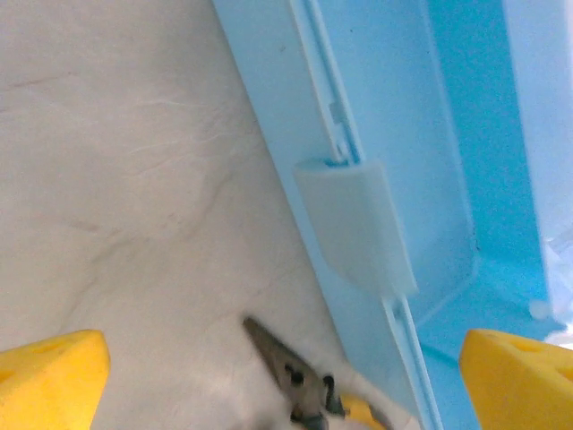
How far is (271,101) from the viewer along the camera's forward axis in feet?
0.502

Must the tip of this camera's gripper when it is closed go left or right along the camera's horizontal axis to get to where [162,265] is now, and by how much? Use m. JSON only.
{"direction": "left", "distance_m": 0.056}

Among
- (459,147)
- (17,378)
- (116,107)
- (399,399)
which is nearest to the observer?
(17,378)

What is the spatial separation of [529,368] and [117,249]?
147 millimetres

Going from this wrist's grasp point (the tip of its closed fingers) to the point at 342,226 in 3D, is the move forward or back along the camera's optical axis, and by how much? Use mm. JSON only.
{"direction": "forward", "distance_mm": 31}

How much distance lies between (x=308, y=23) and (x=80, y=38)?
0.094 metres

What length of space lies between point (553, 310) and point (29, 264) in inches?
10.93

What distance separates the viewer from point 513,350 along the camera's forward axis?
7.6cm

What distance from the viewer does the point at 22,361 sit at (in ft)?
0.237

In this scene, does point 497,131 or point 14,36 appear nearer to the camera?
point 14,36

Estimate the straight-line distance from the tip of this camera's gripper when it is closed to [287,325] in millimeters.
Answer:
109

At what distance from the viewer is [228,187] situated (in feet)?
0.569

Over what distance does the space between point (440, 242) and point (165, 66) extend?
0.208 m

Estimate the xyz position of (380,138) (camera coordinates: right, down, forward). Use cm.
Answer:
(6.0, -4.7, 21.2)

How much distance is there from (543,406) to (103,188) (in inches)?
6.14

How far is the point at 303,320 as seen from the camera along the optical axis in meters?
0.203

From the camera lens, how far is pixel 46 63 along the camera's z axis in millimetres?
133

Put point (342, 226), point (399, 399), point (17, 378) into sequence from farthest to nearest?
point (399, 399) → point (342, 226) → point (17, 378)

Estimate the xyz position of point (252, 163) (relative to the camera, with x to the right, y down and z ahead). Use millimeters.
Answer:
(-14, -27, 178)

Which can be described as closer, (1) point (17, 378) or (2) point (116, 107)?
(1) point (17, 378)

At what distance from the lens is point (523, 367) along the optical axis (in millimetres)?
71

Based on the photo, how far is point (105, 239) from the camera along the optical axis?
0.490 ft

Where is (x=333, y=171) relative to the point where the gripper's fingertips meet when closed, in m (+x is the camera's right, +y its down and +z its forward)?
(0.016, -0.050, 0.023)

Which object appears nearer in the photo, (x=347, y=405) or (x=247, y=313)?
(x=247, y=313)

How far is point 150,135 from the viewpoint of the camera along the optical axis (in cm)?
15.4

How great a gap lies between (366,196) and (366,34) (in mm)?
135

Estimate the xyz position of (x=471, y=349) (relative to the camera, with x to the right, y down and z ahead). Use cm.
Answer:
(4.9, 3.4, 8.9)
